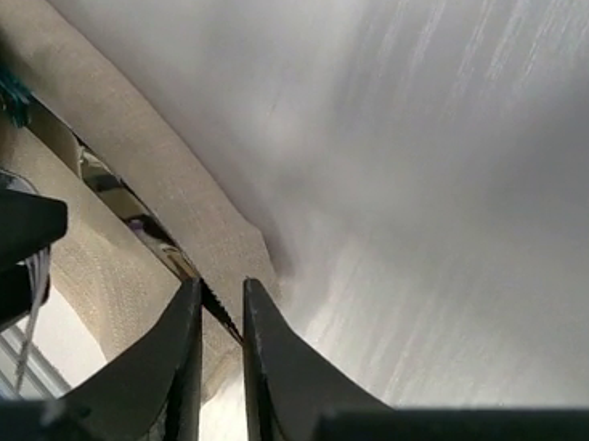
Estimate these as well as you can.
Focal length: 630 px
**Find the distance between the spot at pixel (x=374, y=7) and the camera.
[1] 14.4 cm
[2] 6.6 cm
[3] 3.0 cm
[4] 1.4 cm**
[1]

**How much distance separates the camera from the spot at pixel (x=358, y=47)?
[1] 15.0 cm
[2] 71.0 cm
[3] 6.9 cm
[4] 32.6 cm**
[1]

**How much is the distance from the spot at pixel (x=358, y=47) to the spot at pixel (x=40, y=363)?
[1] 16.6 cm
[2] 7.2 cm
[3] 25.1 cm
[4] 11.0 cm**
[3]

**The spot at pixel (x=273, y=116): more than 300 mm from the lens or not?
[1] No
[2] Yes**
[1]

